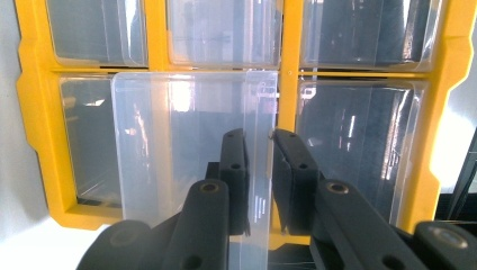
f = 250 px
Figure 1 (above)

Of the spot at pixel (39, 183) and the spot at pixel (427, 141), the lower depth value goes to the spot at pixel (427, 141).
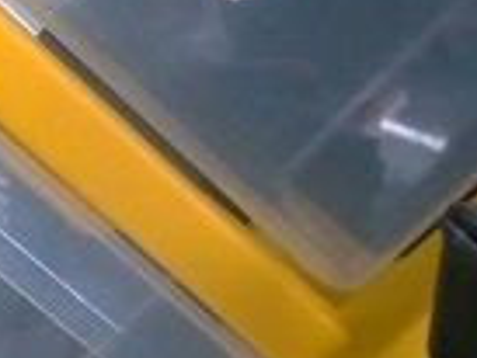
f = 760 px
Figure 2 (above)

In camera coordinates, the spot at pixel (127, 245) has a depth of 11.5 centimeters.
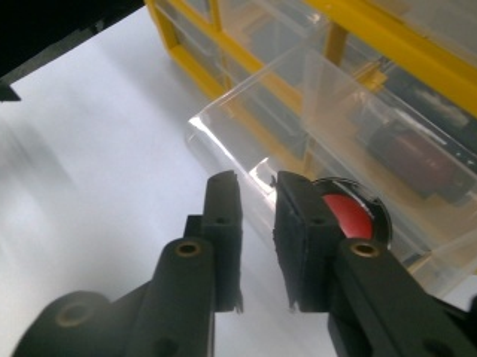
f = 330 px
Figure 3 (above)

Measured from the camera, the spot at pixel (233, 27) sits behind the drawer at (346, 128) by 5.4 centimeters.
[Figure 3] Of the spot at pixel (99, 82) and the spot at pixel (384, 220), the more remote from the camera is the spot at pixel (99, 82).
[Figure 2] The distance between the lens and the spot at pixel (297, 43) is 11.7 centimeters.
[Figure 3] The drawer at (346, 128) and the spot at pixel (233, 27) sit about 12.9 centimeters from each other.
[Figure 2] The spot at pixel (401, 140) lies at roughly 12.3 centimeters from the camera.
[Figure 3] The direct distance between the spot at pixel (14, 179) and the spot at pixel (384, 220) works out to 40.3 centimeters.
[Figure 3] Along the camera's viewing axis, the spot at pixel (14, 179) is 38.0 centimeters out.
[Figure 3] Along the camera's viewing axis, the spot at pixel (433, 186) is 18.0 centimeters out.
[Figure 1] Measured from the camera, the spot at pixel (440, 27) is 14.8 centimeters away.
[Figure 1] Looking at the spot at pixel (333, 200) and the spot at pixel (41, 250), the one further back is the spot at pixel (41, 250).
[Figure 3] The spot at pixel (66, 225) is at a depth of 34.8 centimeters.
